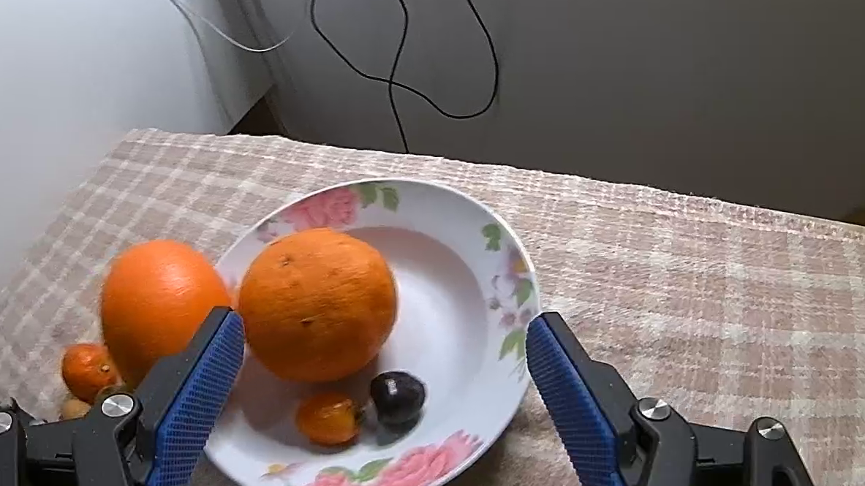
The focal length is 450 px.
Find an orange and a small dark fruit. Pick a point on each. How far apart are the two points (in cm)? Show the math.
Orange: pixel (315, 305), depth ~ 17.5 cm
Small dark fruit: pixel (397, 394), depth ~ 17.7 cm
Offset in the image plane ~ 5.2 cm
Depth offset = 17.7 - 17.5 = 0.2 cm
Total distance = sqrt(offset in the image plane**2 + depth offset**2) = sqrt(5.2**2 + 0.2**2) = 5.2 cm
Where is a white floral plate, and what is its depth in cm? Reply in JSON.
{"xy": [466, 278], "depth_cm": 21.7}
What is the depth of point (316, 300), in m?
0.176
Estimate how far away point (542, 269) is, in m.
0.229
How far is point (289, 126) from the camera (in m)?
0.789
